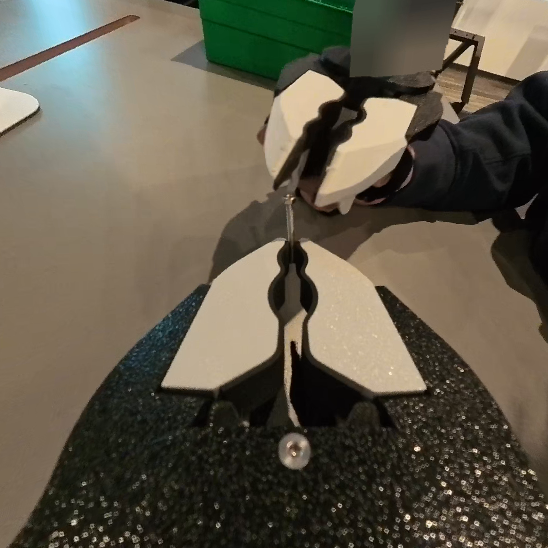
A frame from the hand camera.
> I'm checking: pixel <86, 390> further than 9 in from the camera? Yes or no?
no
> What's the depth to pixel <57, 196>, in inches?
roughly 8.5 in
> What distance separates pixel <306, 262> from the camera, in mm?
roughly 108 mm
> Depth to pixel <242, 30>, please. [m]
roughly 0.366 m
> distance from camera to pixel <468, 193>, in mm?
roughly 262 mm
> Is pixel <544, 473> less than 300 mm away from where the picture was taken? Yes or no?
yes
